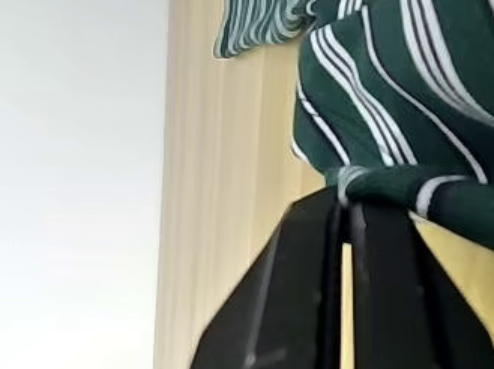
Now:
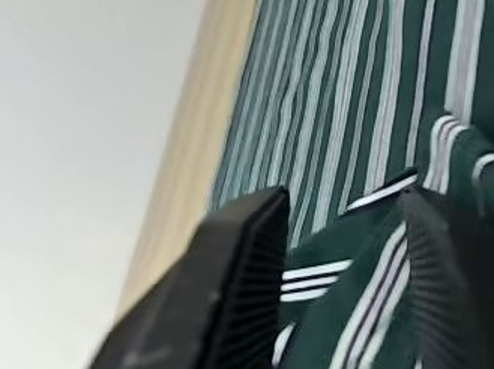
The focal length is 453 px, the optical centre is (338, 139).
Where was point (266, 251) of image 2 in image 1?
on the gripper
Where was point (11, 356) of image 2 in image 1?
[80, 136]
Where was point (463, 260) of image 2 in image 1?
on the gripper
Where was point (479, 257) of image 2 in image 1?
on the gripper
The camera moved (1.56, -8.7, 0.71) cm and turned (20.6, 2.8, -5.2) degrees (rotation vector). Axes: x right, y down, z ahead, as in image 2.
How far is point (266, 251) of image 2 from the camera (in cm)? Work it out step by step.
In image 1: it moves with the camera, so can't triangulate
Depth: about 7.7 cm
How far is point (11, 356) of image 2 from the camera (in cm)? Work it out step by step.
In image 1: (80, 136)
Lens distortion: small
Corrected for the turn = (80, 136) rotated by (-20.6, -2.8, 5.2) degrees = (28, 281)
Parallax in y = 281 - 356 = -75 px
Pixels from centre = 281 - 139 = 142 px
Depth = (focal length * move down - pixels from centre * move ahead) / parallax = (453 * (-8.7) - 142 * 0.71) / (-75) = (-3941.1 - 100.82) / (-75) = -4041.92 / (-75) = 53.9 cm
